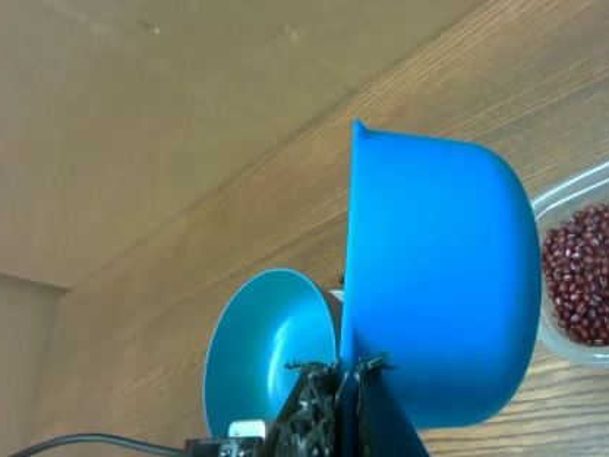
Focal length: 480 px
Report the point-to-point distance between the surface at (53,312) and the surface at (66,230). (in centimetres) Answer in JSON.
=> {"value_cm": 32.2}
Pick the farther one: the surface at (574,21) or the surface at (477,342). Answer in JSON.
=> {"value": "surface at (574,21)"}
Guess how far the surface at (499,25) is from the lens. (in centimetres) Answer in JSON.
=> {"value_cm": 46.1}
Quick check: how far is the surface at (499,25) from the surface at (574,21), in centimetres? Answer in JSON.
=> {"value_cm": 7.8}
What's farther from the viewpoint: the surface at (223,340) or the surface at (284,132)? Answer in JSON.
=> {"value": "surface at (284,132)"}
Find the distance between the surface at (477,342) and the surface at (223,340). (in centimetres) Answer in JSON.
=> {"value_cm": 40.4}
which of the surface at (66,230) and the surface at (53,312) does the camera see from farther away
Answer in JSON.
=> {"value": "surface at (53,312)"}
